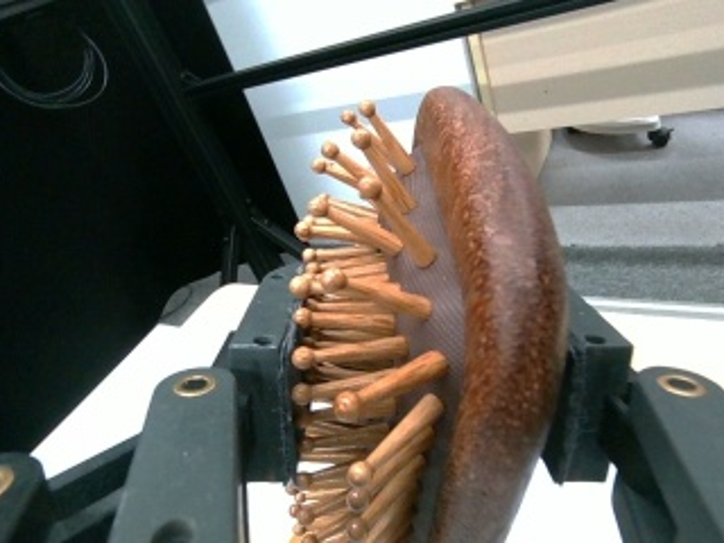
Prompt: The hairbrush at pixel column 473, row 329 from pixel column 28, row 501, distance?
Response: 6 cm

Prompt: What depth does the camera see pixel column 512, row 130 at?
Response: 132 cm

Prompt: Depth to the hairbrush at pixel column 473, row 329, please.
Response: 6 cm

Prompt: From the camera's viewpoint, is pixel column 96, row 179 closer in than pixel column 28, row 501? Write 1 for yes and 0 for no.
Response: 0

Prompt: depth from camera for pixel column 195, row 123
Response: 134 cm

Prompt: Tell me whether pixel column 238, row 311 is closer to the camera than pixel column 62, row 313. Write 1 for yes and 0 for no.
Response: 1

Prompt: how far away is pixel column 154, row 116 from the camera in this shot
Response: 139 cm

